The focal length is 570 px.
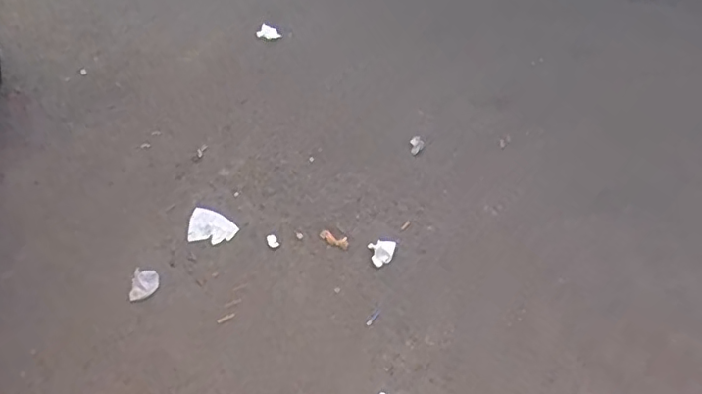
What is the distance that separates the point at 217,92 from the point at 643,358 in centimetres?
140.4

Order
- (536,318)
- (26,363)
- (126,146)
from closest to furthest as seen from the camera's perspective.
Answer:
1. (26,363)
2. (536,318)
3. (126,146)

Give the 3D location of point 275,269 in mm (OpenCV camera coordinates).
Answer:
(-192, 185, 1466)

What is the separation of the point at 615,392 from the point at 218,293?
962 millimetres

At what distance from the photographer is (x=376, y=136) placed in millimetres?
1746

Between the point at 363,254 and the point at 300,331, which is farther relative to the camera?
the point at 363,254

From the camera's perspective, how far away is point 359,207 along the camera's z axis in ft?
5.261

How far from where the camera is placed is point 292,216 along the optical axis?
1571 millimetres

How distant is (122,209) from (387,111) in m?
0.828

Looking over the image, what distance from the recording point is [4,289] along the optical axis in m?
1.396

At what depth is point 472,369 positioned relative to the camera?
1.338 metres

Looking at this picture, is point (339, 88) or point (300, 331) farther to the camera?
point (339, 88)

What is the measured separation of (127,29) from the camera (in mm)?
1976

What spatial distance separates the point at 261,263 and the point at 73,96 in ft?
2.859

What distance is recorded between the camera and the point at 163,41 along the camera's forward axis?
1.856 metres

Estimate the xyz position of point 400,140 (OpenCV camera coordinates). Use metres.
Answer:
(0.152, -0.173, 1.755)

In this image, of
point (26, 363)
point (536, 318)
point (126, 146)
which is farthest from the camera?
point (126, 146)

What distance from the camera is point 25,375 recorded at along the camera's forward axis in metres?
1.262

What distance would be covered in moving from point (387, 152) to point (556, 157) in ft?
1.762

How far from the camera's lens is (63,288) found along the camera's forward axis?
140.8 centimetres

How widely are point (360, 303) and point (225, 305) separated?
1.089ft

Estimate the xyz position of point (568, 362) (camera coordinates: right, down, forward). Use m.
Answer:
(0.511, 0.389, 1.348)

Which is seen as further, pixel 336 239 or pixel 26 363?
pixel 336 239
